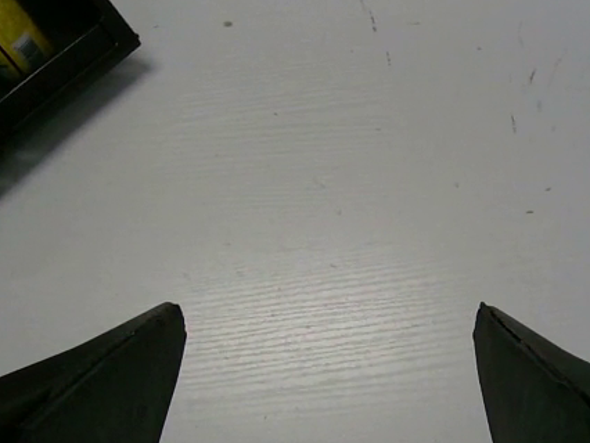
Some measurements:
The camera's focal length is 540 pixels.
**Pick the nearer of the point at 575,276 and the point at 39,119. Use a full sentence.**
For the point at 575,276 versus the point at 39,119, closer to the camera is the point at 575,276.

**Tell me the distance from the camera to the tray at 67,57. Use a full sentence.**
Measured from the camera, the tray at 67,57 is 38.6 centimeters away.

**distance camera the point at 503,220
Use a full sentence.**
The point at 503,220 appears at a camera distance of 35.0 centimeters.

